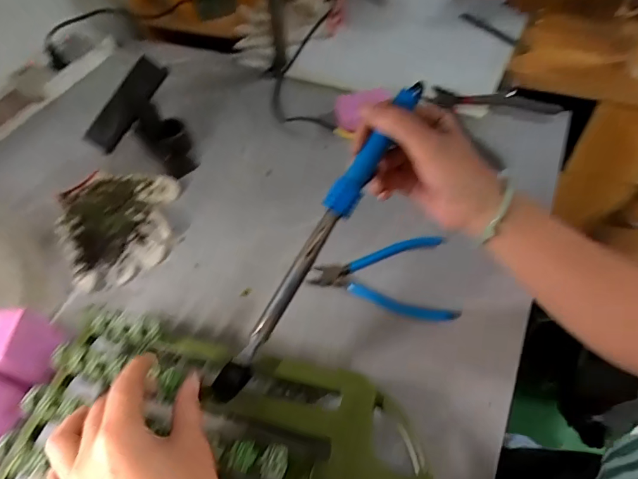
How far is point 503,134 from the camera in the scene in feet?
1.919

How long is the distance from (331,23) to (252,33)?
166 millimetres

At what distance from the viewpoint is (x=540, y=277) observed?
13.67 inches

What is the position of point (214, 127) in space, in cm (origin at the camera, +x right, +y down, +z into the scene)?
(-16.4, -17.5, 66.1)

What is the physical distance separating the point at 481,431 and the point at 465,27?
0.718 metres

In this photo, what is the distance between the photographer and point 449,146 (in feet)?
1.111

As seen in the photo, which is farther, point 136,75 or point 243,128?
point 243,128

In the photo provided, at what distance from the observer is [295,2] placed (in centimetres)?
86.7

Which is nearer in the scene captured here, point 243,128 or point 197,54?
point 243,128

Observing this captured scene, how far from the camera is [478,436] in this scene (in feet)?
1.168

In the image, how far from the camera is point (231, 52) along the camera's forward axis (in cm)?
78.1

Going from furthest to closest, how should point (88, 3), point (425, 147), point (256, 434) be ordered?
1. point (88, 3)
2. point (256, 434)
3. point (425, 147)

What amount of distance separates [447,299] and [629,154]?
46.2 cm

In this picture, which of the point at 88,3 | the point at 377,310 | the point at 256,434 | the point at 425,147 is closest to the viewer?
the point at 425,147

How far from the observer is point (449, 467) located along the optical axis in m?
0.347

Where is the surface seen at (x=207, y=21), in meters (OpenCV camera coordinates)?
(-0.224, -0.437, 0.846)

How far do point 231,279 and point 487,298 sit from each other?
0.278m

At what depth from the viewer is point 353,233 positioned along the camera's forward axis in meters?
0.498

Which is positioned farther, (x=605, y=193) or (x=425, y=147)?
(x=605, y=193)

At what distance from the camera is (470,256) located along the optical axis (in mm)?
455

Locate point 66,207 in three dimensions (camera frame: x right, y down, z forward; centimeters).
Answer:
(-33.1, -4.2, 55.4)

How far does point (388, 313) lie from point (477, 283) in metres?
0.104

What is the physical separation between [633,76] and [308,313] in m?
0.554
